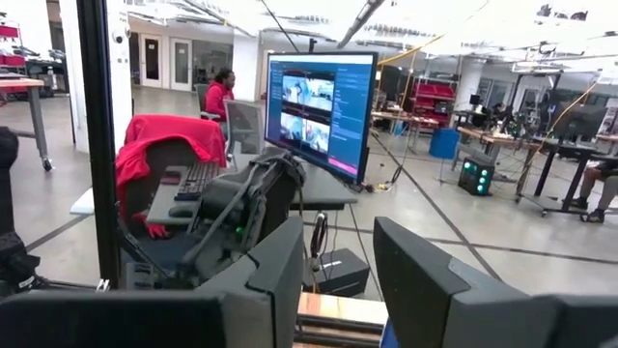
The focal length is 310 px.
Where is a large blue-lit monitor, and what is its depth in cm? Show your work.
Position in the image: (321, 82)
Endpoints: (312, 162), (323, 53)
Apparent size = sqrt((323 - 312)^2 + (162 - 53)^2) = 110 px
True size ≈ 41.3 cm
Distance = focal length * true size / apparent size = 310 * 41.3 / 110 = 116.4 cm
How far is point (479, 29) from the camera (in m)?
5.15
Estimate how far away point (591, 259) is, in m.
3.23
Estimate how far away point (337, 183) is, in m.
1.45
